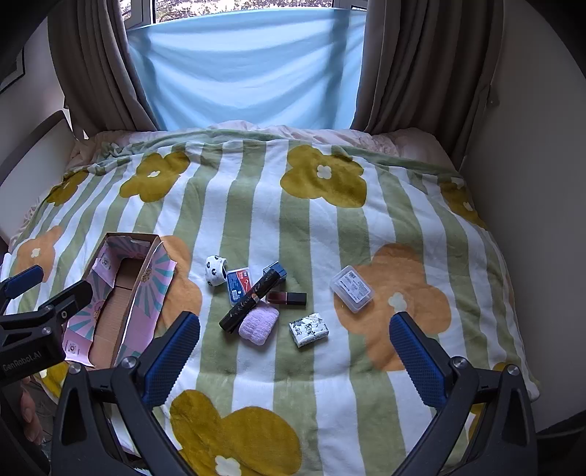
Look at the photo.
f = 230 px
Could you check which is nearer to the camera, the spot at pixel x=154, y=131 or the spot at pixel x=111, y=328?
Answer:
I'd say the spot at pixel x=111, y=328.
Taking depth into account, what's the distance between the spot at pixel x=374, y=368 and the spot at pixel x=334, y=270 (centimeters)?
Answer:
Around 22.2cm, point to point.
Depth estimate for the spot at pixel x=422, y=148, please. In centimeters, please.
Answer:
The spot at pixel x=422, y=148 sits about 68.7cm away.
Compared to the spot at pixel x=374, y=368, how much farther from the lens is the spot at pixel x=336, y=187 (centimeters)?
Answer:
23.0cm farther.
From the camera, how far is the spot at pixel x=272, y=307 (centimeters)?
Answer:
Depth: 40.8cm.
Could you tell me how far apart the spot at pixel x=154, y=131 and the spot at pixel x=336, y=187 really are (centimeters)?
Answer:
About 91.2cm apart.
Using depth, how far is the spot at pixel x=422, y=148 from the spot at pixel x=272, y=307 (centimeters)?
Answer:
Roughly 78.2cm in a straight line.
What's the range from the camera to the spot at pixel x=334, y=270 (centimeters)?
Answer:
I'd say 47.2cm.
